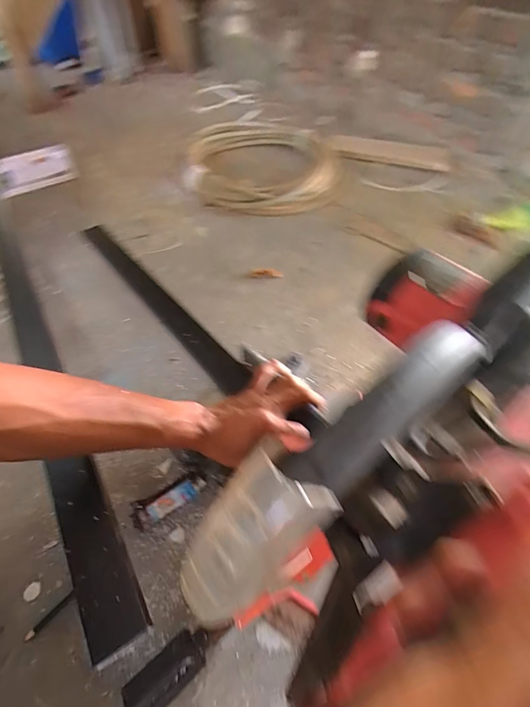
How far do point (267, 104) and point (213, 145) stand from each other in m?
0.332

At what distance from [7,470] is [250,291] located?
49.5cm

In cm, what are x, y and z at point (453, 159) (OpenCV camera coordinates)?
(49.2, -50.6, 95.1)

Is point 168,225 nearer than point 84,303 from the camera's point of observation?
No

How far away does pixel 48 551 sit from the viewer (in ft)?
1.520

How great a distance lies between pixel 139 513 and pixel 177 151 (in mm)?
1002

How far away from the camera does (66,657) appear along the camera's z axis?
396 mm

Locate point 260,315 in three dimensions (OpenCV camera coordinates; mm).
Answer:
(-9, -74, 700)

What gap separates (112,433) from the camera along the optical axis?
34.0 centimetres

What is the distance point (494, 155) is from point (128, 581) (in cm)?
116.9

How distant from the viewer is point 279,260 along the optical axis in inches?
31.15

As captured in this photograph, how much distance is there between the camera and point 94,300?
73.8 cm

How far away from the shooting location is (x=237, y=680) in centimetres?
38.9

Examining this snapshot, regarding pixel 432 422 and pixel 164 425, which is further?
pixel 164 425

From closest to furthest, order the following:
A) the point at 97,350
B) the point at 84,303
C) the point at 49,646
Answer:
the point at 49,646
the point at 97,350
the point at 84,303

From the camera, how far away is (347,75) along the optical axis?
1126mm

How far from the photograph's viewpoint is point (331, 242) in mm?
826

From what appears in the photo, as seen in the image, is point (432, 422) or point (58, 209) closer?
point (432, 422)

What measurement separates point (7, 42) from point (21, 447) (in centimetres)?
191.3

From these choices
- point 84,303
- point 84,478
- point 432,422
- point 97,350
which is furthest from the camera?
point 84,303

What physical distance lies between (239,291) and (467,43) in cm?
82.2

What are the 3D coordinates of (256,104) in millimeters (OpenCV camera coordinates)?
(-27, -852, 1246)

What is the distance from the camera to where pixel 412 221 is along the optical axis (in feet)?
2.791
